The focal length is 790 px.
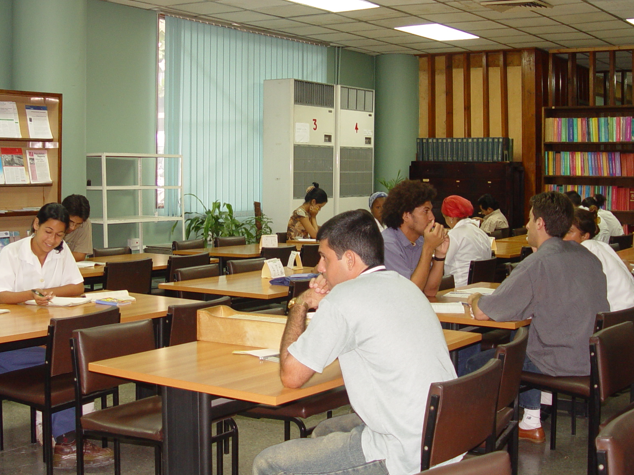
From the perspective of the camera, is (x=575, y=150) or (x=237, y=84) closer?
(x=237, y=84)

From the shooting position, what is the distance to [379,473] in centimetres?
249

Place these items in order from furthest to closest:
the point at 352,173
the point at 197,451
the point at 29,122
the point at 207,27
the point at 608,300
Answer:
the point at 352,173, the point at 207,27, the point at 29,122, the point at 608,300, the point at 197,451

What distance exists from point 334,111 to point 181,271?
559cm

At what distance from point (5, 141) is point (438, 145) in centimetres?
656

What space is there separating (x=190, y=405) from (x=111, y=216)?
5696mm

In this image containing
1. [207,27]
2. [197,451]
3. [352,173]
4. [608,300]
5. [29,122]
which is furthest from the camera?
[352,173]

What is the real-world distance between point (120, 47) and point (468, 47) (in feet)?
16.7

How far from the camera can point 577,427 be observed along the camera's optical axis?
4778 millimetres

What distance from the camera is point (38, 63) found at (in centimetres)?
685

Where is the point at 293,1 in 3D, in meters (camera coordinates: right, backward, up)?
(-0.24, -7.96, 2.41)

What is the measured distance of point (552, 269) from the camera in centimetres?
386

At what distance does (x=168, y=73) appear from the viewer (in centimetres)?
860

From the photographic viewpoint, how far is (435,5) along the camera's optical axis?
26.8ft

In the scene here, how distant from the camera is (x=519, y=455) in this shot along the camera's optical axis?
423 cm

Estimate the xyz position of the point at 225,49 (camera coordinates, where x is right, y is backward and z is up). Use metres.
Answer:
(-1.09, -9.27, 2.24)

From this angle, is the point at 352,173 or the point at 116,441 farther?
the point at 352,173

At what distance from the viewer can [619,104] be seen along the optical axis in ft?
35.6

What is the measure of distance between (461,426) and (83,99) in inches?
223

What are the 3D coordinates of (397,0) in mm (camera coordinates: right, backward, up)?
(808, -7883, 2394)

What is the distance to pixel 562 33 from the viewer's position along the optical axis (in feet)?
32.3

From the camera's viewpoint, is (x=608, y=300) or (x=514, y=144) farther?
(x=514, y=144)

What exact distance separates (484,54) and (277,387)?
968cm
